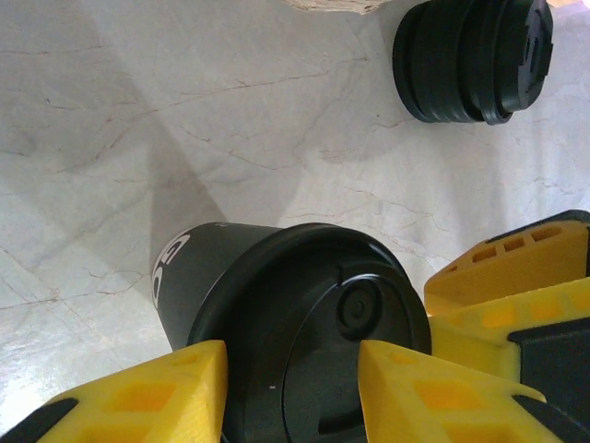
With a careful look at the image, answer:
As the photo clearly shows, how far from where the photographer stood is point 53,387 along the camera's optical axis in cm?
17.4

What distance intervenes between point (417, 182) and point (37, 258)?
262mm

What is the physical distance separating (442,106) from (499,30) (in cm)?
5.6

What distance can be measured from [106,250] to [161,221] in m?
0.030

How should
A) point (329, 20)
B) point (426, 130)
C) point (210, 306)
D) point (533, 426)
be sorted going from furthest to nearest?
point (426, 130)
point (329, 20)
point (210, 306)
point (533, 426)

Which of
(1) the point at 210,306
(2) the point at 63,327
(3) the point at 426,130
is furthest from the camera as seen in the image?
(3) the point at 426,130

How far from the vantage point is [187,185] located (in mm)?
196

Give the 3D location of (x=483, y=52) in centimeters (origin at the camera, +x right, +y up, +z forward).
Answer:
(11.8, 10.4, 21.8)

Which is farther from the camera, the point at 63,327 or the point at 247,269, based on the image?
the point at 63,327

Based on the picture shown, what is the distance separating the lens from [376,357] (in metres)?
0.079

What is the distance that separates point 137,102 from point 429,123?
0.731 ft

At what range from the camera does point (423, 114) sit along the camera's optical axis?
10.92 inches

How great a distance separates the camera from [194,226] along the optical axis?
0.661 ft

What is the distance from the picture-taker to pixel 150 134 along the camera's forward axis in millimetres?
183

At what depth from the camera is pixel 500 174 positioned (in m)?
0.366

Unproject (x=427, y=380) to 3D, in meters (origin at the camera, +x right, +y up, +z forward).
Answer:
(0.027, -0.031, 0.070)

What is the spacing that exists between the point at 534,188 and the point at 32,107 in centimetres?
46.5

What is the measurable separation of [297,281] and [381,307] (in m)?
0.029

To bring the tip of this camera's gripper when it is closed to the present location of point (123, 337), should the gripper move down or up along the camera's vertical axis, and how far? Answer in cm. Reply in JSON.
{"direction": "down", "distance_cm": 2.5}

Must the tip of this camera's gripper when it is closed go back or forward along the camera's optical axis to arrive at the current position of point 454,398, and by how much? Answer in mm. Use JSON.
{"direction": "back", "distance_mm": 24}

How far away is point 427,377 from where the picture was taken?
0.070 m

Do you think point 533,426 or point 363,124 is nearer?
point 533,426

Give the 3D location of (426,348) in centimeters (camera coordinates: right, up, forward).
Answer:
(4.5, -4.1, 11.8)

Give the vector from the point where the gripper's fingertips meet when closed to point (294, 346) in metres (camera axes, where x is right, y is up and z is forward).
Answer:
(0.000, 0.003, 0.000)

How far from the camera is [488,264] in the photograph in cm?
14.8

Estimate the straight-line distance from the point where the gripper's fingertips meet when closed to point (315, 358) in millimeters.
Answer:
8

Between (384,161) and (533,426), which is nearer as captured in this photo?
(533,426)
